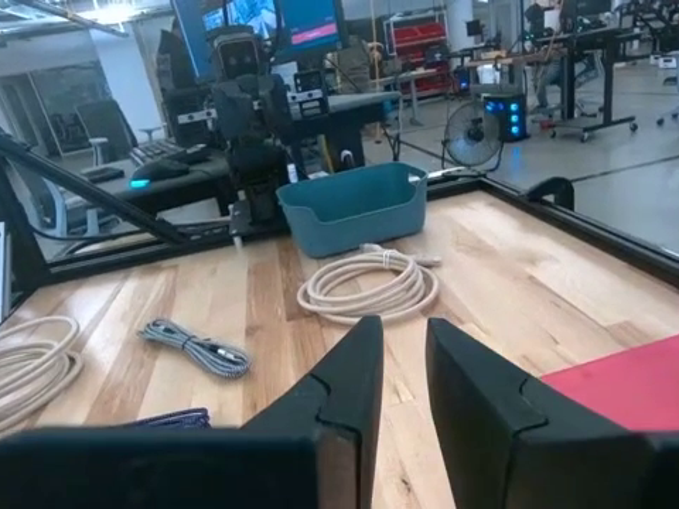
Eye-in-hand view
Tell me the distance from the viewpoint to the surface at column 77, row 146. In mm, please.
about 4143 mm
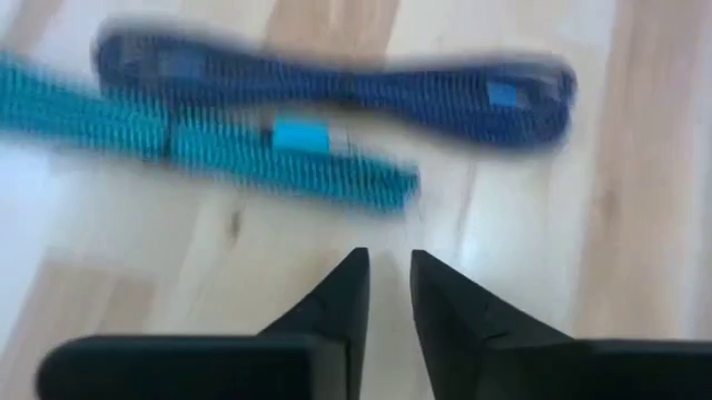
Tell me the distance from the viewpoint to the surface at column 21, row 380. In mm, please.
about 111 mm
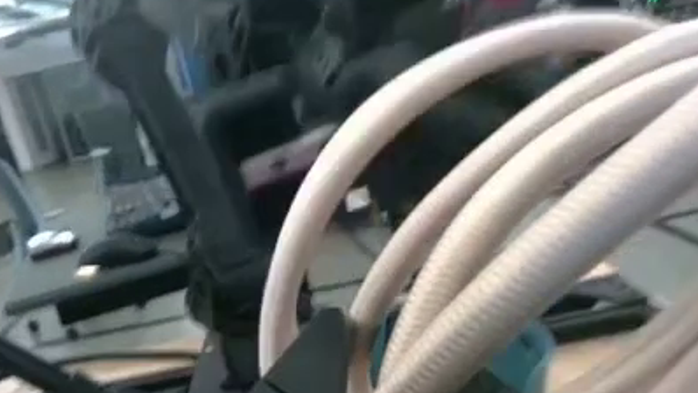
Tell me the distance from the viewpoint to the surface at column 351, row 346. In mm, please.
about 96 mm
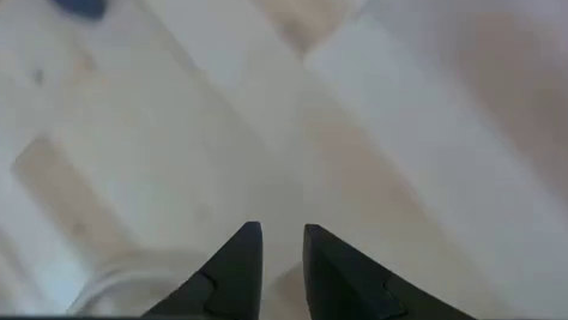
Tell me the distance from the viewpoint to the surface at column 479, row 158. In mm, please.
about 184 mm
